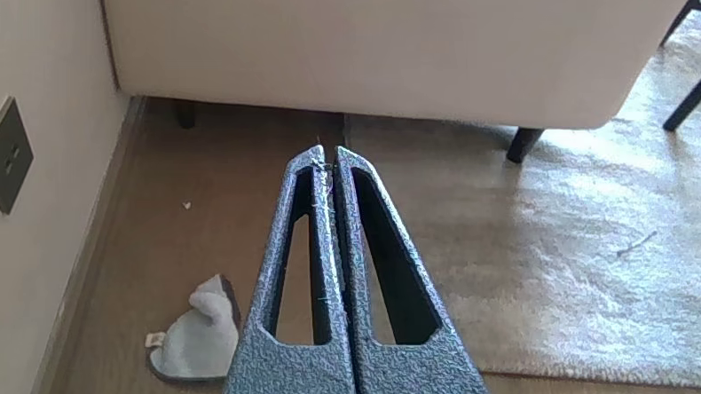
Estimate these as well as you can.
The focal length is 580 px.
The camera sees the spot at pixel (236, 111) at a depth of 117 centimetres.
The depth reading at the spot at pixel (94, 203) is 86 centimetres.
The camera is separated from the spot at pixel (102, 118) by 86 centimetres.
